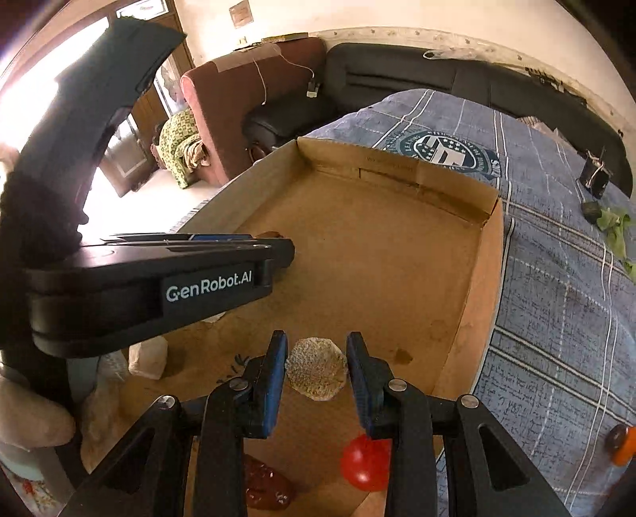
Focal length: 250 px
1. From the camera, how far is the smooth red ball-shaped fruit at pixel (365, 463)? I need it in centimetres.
Somewhere near 7.6 cm.
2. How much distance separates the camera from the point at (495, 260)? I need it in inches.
Close to 4.6 in.
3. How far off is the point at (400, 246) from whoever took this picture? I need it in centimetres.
Its depth is about 16.8 cm.
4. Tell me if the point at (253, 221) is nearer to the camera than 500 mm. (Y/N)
Y.
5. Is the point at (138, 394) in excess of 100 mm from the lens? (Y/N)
Y.
